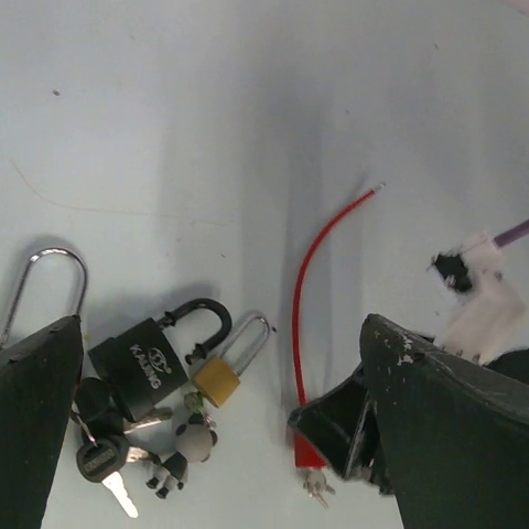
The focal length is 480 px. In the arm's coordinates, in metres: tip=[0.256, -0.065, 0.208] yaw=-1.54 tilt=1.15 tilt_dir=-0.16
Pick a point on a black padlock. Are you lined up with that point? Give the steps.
Black padlock: at (135, 360)
Spot straight below the gripper: (114, 355)
Error right in the image ≈ 0.013 m
Error up in the image ≈ -0.003 m
Image right, in the arm's axes = (cos(yaw), sin(yaw)) = (cos(-1.54), sin(-1.54)) = (0.031, -1.000)
Image up, in the arm's axes = (-sin(yaw), cos(yaw)) = (1.000, 0.031)
Move = error right × image right + error up × image up = 0.013 × (0.031, -1.000) + (-0.003) × (1.000, 0.031) = (-0.003, -0.013) m
Goal = tip + move = (0.256, -0.065) + (-0.003, -0.013) = (0.253, -0.078) m
Distance to move = √((-0.003)² + (-0.013)²) = 0.013 m
Lined up (within 0.02 m)? 0.013 < 0.02, so yes
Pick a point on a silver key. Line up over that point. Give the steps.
Silver key: at (112, 482)
Spot straight below the gripper: (114, 355)
Error right in the image ≈ 0.007 m
Error up in the image ≈ -0.081 m
Image right, in the arm's axes = (cos(yaw), sin(yaw)) = (cos(-1.54), sin(-1.54)) = (0.031, -1.000)
Image up, in the arm's axes = (-sin(yaw), cos(yaw)) = (1.000, 0.031)
Move = error right × image right + error up × image up = 0.007 × (0.031, -1.000) + (-0.081) × (1.000, 0.031) = (-0.081, -0.010) m
Goal = tip + move = (0.256, -0.065) + (-0.081, -0.010) = (0.175, -0.075) m
Distance to move = √((-0.081)² + (-0.010)²) = 0.082 m
Lined up before moving (within 0.02 m)? 0.082 ≥ 0.02, so no
